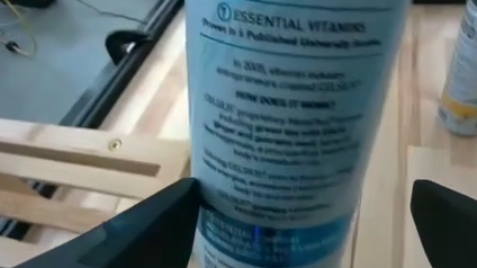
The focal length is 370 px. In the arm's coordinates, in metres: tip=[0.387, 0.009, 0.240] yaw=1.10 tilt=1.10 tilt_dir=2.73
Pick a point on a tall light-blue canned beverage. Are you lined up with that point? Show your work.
Tall light-blue canned beverage: pixel (297, 94)
Spot straight below the gripper: (306, 194)
Gap right in the picture ≈ 0.000 m
Gap up in the picture ≈ -0.001 m
Picture right, in the arm's axes = (cos(yaw), sin(yaw)) = (cos(1.10), sin(1.10)) = (0.454, 0.891)
Picture up, in the arm's axes = (-sin(yaw), cos(yaw)) = (-0.891, 0.454)
Move = gap right × picture right + gap up × picture up = 0.000 × (0.454, 0.891) + (-0.001) × (-0.891, 0.454) = (0.001, 0.000) m
Target = tip + move = (0.387, 0.009) + (0.001, 0.000) = (0.388, 0.009) m
Length of the move = √(0.001² + 0.000²) = 0.001 m
Lined up (within 0.02 m)? 0.001 < 0.02, so yes
